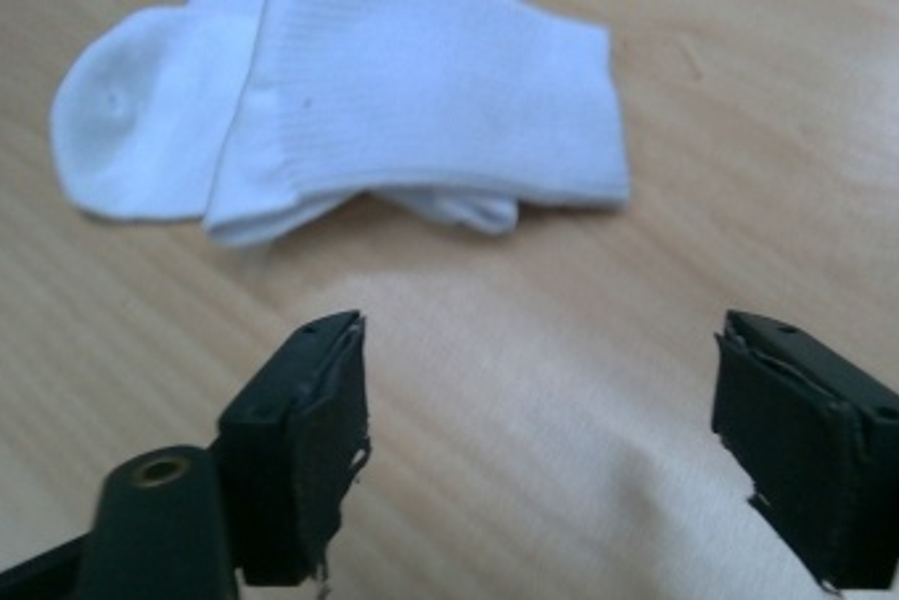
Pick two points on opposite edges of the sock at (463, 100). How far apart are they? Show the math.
Actual size ≈ 12.1 cm
Opposite edges: (234, 125), (613, 85)
Apparent size = sqrt((613 - 234)^2 + (125 - 85)^2) = 381 px
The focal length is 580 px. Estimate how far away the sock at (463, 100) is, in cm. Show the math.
Depth = focal length * actual size / apparent size = 580 * 12.1 / 381 = 18.4 cm
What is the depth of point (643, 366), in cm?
15.9
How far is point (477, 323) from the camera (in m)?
0.168
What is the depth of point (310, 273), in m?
0.179
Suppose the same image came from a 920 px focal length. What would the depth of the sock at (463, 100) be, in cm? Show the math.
Depth = focal length * actual size / apparent size = 920 * 12.1 / 381 = 29.2 cm
